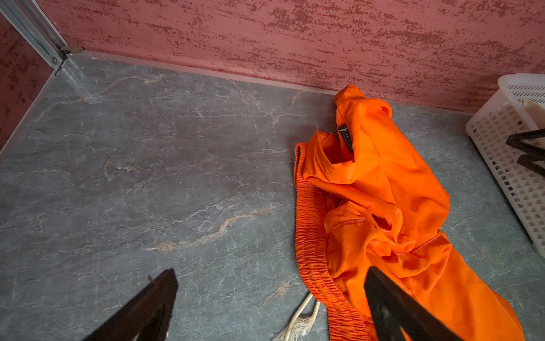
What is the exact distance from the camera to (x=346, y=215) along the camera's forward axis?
253 mm

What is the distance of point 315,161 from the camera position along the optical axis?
0.925 feet

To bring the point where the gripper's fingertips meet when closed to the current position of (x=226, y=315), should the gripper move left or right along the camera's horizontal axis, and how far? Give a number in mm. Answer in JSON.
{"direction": "left", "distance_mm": 54}

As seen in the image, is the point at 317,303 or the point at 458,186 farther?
the point at 458,186

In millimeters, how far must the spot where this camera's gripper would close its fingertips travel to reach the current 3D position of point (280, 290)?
191

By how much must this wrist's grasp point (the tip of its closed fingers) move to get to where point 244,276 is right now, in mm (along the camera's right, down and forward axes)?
(-34, 82, 162)

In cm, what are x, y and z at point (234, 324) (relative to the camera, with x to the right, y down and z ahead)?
(-4.4, 17.7, 23.3)

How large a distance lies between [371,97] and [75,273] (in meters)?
0.605

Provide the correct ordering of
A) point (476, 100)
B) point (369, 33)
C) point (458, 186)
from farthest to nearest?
point (476, 100) → point (458, 186) → point (369, 33)

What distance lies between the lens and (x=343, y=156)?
30.1cm

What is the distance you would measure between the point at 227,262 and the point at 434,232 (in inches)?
12.22

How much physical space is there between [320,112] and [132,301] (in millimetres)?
390

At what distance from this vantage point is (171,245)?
0.256m

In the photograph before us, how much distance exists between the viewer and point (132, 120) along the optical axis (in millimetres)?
319

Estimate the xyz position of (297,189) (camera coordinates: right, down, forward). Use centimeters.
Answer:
(4.4, 3.0, 31.3)

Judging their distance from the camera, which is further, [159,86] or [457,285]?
[159,86]

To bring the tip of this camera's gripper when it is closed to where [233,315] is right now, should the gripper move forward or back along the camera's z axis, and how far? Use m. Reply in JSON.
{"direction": "forward", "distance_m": 0.142}

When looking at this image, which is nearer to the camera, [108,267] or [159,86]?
[108,267]

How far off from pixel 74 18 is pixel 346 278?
0.574 meters

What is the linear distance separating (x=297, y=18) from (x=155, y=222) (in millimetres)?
372

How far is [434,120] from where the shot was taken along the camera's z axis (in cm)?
44.4

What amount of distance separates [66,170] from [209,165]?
0.194 meters

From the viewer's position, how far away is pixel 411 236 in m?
0.287

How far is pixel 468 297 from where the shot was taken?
267mm

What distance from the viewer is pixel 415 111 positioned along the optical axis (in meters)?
0.444

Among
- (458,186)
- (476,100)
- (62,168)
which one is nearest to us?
(62,168)

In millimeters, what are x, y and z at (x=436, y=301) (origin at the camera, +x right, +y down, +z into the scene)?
(236, 176, 272)
